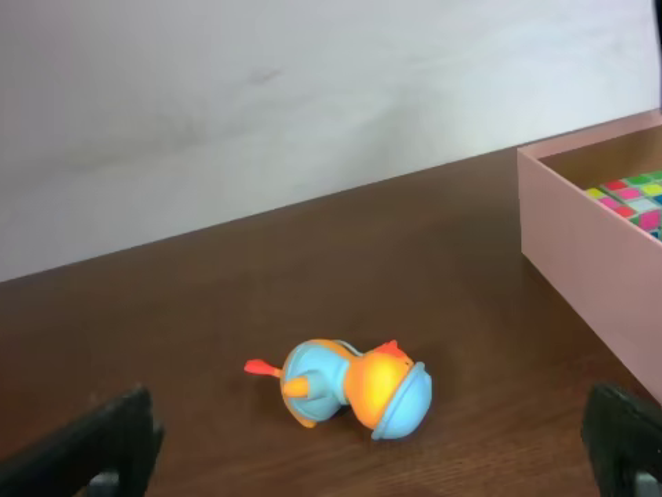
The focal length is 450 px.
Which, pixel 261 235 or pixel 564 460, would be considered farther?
pixel 261 235

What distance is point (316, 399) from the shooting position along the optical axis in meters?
0.282

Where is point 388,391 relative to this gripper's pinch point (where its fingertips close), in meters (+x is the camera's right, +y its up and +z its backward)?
(0.025, -0.049, -0.165)

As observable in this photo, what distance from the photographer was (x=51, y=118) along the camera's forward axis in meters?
0.577

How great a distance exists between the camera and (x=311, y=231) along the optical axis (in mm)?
552

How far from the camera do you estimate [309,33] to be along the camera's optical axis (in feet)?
1.767

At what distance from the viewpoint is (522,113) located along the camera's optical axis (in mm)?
591

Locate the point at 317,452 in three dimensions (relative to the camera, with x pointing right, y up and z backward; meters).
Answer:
(-0.008, -0.130, -0.286)

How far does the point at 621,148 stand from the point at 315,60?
0.362m

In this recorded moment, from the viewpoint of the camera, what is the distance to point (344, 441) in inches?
11.31

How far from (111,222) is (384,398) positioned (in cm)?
52.5

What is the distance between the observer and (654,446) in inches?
2.65

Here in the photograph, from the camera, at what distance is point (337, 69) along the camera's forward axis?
55.9cm

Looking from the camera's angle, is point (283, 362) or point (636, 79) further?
point (636, 79)

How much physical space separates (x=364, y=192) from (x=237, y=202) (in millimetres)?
178

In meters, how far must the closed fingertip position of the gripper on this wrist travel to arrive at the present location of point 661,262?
0.196

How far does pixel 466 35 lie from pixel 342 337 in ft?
1.352

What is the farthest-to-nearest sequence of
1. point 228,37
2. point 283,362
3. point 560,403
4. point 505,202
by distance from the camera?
point 228,37, point 505,202, point 283,362, point 560,403

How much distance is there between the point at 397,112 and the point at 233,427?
0.432 m

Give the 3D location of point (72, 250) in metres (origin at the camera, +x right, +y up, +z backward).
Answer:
(-0.360, -0.003, -0.665)

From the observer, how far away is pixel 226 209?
2.109 ft

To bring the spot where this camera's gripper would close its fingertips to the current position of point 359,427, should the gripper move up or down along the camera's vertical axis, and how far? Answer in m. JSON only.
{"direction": "down", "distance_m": 0.083}

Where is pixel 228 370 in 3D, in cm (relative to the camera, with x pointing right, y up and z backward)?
(-8.3, -10.1, -37.9)

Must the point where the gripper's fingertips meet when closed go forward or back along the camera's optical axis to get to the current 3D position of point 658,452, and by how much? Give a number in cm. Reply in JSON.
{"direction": "back", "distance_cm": 2.8}

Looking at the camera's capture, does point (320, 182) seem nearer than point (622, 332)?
No

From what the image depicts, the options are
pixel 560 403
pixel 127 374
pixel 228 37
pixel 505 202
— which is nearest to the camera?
pixel 560 403

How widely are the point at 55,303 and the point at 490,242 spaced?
0.520m
